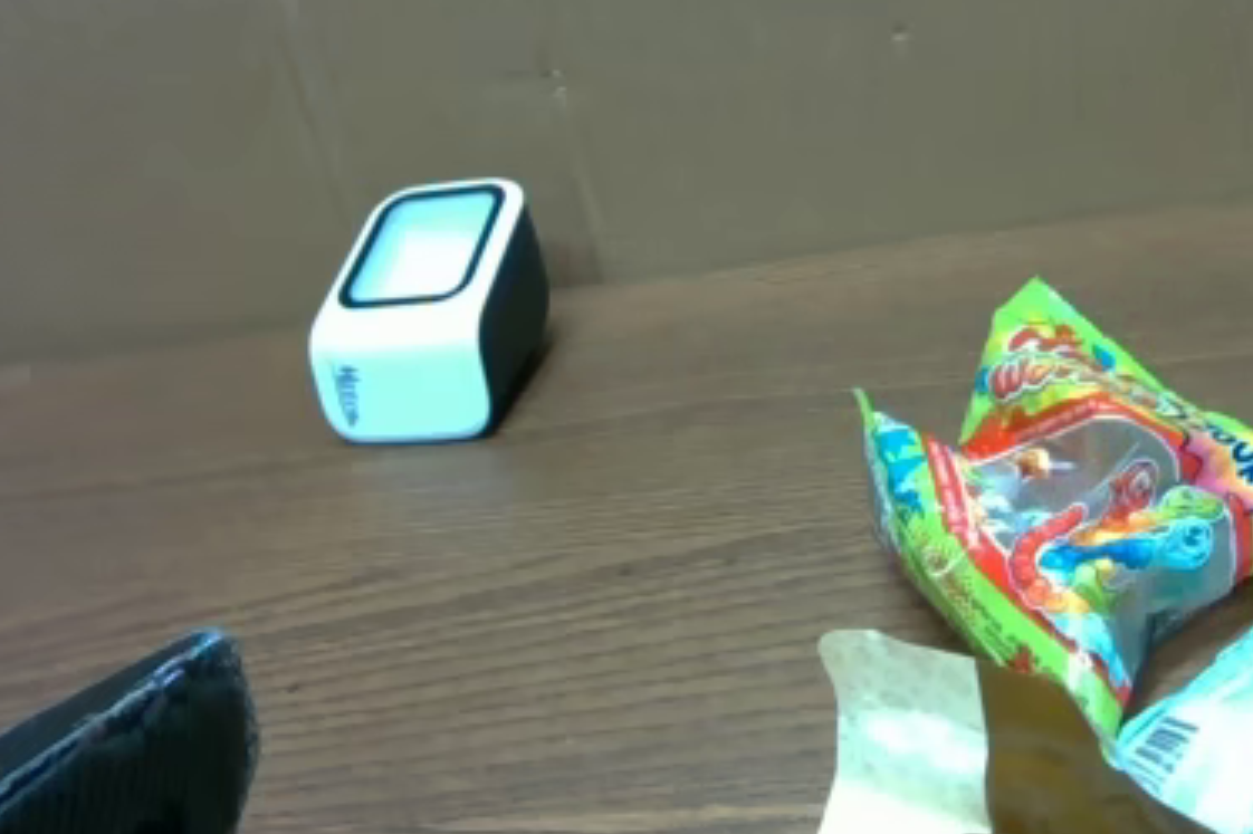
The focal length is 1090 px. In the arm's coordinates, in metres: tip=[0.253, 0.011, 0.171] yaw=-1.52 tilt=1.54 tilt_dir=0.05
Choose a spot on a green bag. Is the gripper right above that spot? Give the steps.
Green bag: at (1100, 500)
Where the gripper would land: below the picture
Gap right in the picture ≈ 0.074 m
Gap up in the picture ≈ 0.191 m
Picture right, in the arm's axes = (cos(yaw), sin(yaw)) = (cos(-1.52), sin(-1.52)) = (0.051, -0.999)
Picture up, in the arm's axes = (-sin(yaw), cos(yaw)) = (0.999, 0.051)
Move = gap right × picture right + gap up × picture up = 0.074 × (0.051, -0.999) + 0.191 × (0.999, 0.051) = (0.195, -0.064) m
Target = tip + move = (0.253, 0.011) + (0.195, -0.064) = (0.448, -0.053) m
Length of the move = √(0.195² + (-0.064)²) = 0.205 m
Lined up (within 0.02 m)? 0.205 ≥ 0.02, so no
